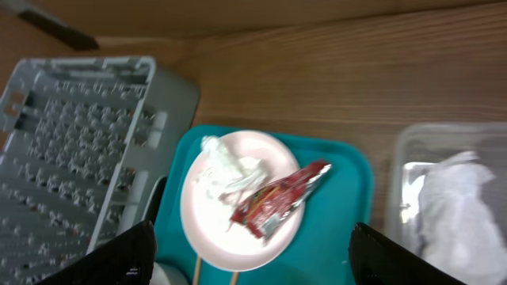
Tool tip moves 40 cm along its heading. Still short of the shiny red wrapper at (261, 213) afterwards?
no

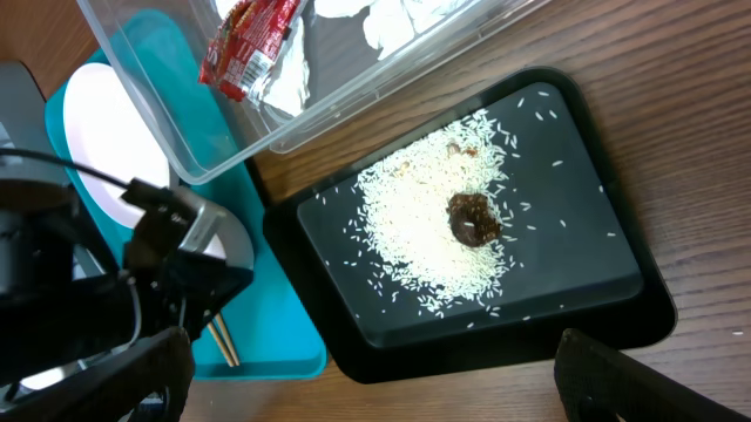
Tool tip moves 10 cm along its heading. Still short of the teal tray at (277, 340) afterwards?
yes

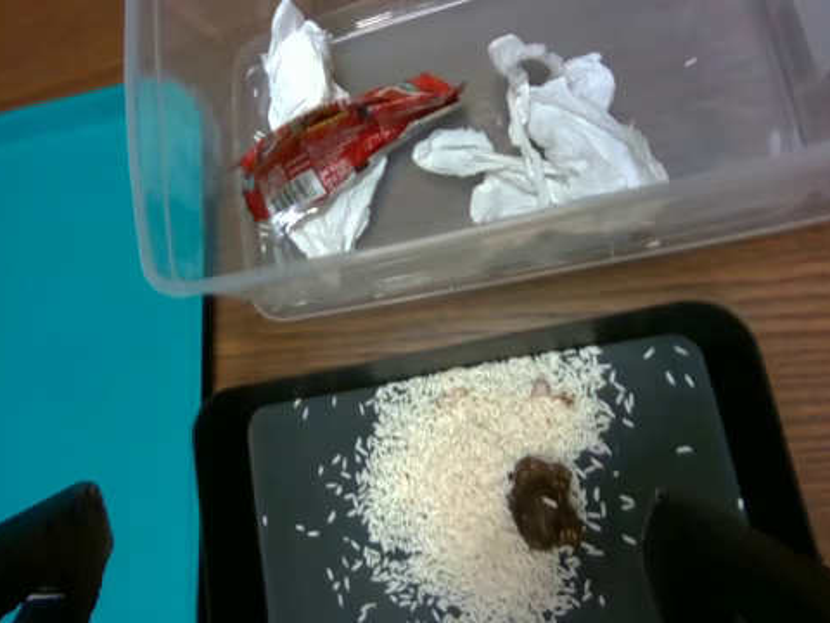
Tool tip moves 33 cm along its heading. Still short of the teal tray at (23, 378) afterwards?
no

